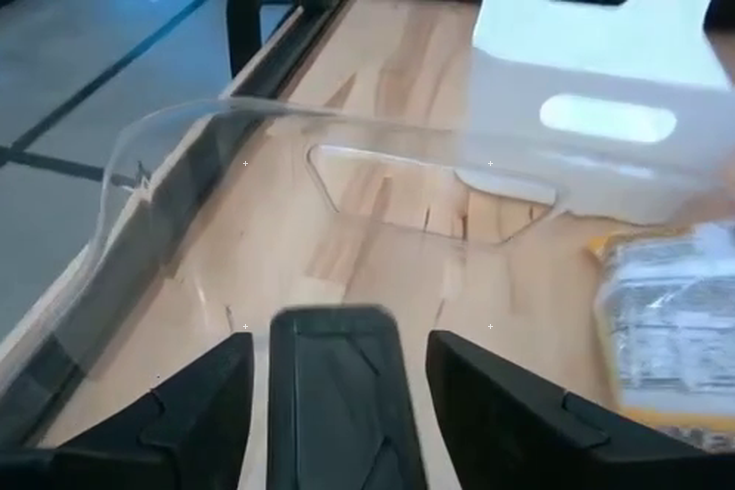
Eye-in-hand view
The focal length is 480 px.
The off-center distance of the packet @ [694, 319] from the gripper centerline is 13.0 cm to the right.
